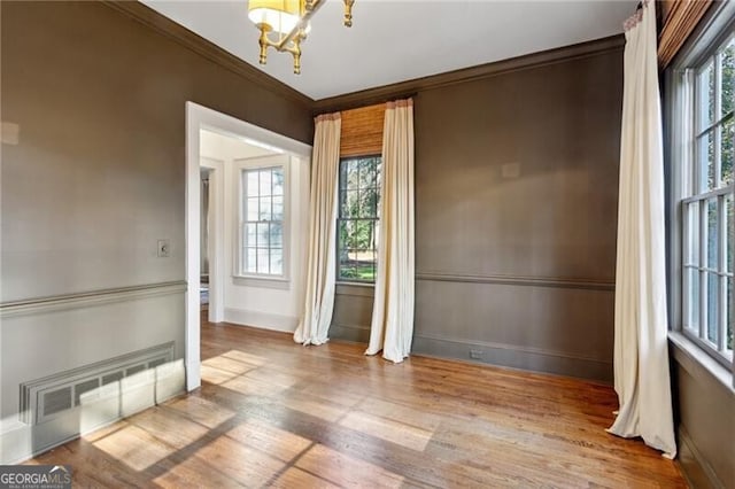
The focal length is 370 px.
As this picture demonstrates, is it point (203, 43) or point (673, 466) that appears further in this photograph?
point (203, 43)

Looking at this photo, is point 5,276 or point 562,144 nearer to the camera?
point 5,276

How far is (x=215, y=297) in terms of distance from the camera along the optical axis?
5.63 m

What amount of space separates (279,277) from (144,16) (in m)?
3.33

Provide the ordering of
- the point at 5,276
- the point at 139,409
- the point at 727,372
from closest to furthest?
the point at 727,372, the point at 5,276, the point at 139,409

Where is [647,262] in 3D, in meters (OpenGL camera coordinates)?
(1.74, -0.11, -2.29)

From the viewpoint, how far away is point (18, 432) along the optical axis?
2.12m

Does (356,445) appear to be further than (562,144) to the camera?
No

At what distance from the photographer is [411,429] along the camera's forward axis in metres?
2.50

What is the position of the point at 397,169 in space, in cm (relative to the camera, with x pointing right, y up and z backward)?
(33, 82, -402)

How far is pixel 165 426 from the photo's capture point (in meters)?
2.52

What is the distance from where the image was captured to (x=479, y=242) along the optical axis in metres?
3.77

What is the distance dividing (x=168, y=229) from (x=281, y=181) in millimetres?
2509

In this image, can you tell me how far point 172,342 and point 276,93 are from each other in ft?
9.13

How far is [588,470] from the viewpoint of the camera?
207 centimetres

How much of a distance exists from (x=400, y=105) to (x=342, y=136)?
0.83m

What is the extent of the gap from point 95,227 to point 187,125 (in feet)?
3.67

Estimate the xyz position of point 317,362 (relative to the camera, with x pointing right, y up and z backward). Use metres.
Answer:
(-0.52, -1.23, -3.84)

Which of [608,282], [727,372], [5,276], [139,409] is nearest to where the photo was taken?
[727,372]

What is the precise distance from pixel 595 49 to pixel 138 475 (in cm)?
456

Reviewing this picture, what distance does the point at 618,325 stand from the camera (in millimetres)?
2604

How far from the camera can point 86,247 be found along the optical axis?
2.44m

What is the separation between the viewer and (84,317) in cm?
244
